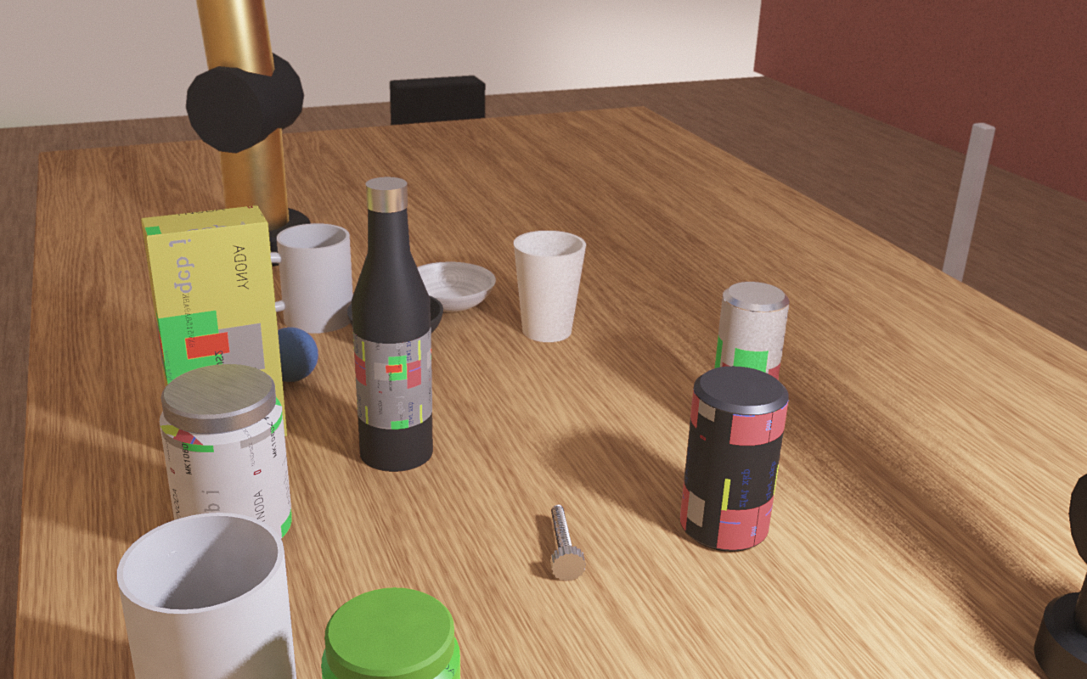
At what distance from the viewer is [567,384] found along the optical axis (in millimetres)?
1004

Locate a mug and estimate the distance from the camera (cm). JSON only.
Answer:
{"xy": [314, 277], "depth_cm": 105.8}

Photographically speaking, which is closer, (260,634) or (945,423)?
(260,634)

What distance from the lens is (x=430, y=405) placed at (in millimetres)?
869

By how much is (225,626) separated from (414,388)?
0.31 m

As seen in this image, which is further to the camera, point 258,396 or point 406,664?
point 258,396

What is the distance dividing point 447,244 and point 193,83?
1.114 ft

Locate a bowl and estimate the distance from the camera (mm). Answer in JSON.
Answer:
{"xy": [457, 284], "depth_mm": 1181}

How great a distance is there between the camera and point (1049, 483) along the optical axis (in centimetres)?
87.9

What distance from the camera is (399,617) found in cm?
55.4

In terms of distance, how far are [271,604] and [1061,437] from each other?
70.4cm

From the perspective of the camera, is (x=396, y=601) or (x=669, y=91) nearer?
(x=396, y=601)

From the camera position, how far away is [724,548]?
2.563 feet

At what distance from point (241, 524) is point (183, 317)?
10.36 inches

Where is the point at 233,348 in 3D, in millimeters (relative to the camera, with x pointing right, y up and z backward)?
(-245, -7, -856)

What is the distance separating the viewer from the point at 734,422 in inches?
28.93

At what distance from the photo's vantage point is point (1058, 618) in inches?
26.75

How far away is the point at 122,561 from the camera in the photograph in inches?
22.85

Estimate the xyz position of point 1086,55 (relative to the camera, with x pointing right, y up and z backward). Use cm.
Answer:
(209.3, 109.5, -417.5)
